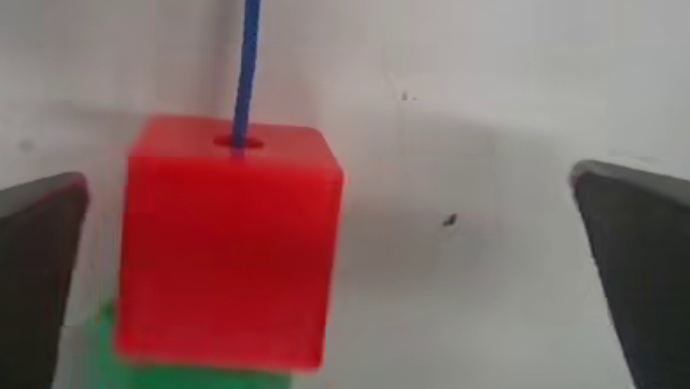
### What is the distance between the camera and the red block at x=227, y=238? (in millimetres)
The depth is 89 millimetres.

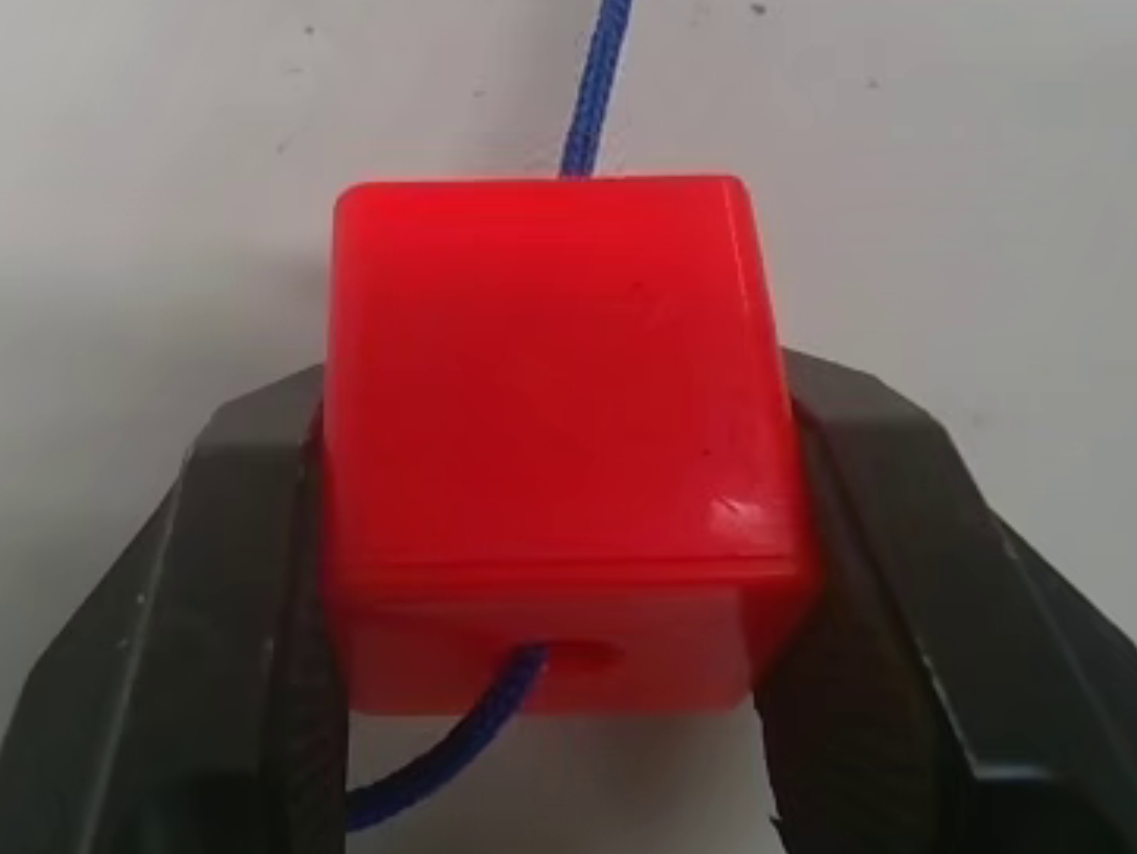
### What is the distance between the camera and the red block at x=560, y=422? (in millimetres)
The depth is 76 millimetres.

